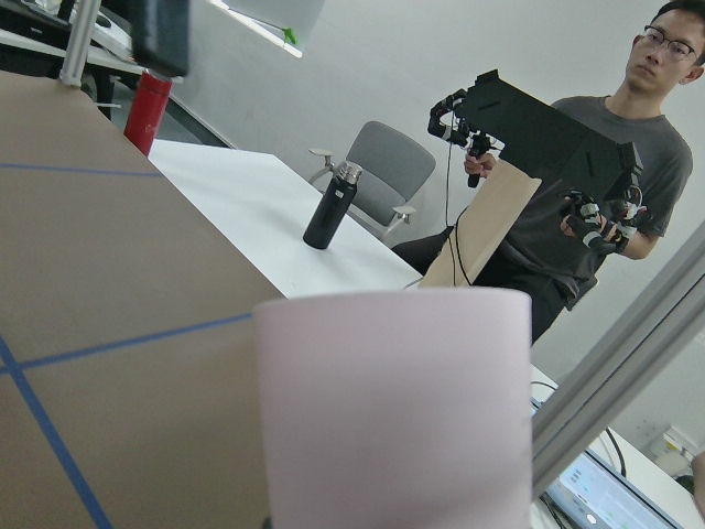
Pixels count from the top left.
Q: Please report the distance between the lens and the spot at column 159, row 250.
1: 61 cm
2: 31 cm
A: 1
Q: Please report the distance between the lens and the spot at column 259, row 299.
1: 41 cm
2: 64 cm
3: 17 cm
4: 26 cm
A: 2
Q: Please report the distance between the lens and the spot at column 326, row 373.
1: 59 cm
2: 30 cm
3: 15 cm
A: 3
